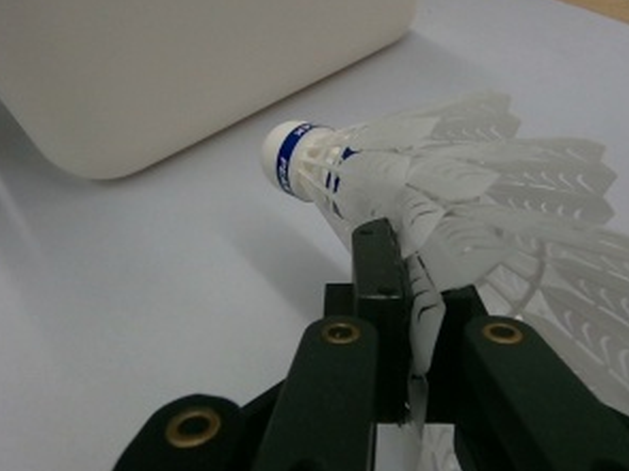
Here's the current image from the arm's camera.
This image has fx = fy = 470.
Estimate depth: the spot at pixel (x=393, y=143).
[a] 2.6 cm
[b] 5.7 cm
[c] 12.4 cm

[c] 12.4 cm

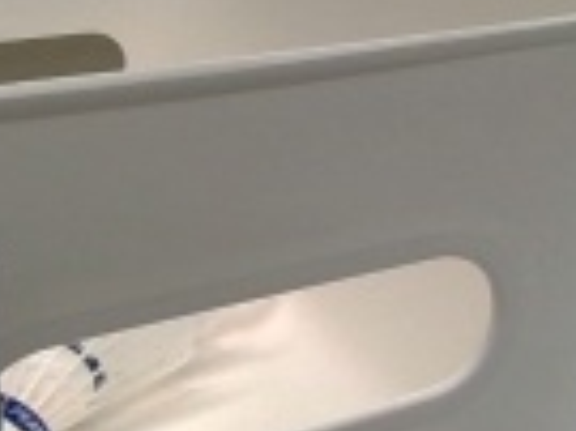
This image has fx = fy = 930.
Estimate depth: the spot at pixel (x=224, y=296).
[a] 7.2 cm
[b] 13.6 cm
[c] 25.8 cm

[b] 13.6 cm

